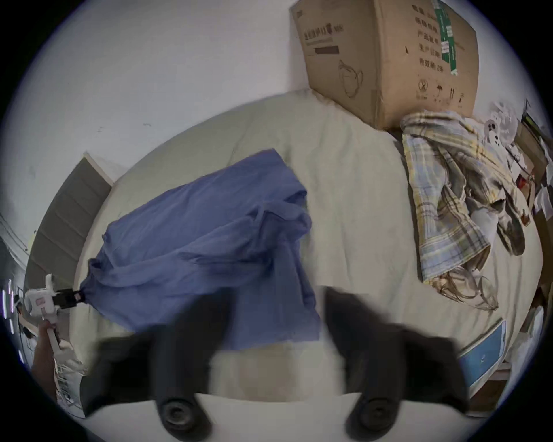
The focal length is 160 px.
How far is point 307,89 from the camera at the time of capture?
2.233 feet

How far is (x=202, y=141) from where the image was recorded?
523 millimetres

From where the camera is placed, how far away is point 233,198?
29.3 cm

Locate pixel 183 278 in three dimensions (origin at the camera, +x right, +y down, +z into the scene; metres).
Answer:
(-0.143, 0.089, 0.216)

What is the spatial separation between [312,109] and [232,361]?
2.168 ft

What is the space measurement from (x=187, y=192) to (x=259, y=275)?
0.865 ft

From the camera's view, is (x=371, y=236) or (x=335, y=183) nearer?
(x=371, y=236)

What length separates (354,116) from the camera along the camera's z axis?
0.384 meters

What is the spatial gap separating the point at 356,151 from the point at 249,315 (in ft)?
1.118

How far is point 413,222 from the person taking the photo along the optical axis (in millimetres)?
178

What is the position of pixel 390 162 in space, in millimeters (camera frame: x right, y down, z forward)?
(219, -113, 250)

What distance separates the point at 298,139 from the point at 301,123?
0.096 meters

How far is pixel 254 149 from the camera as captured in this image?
373mm

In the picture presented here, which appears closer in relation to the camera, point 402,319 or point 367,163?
point 402,319

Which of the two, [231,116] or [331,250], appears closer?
[331,250]

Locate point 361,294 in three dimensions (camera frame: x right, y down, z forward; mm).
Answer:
(94, 81, 154)

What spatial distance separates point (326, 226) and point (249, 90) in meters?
0.846

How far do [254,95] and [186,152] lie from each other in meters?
0.493

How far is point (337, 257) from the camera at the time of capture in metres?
0.185

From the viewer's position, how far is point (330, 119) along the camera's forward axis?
1.286 ft

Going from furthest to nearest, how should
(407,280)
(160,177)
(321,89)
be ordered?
(321,89) → (160,177) → (407,280)

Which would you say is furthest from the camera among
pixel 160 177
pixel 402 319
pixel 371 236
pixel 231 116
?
pixel 231 116

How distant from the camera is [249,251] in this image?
8.77 inches
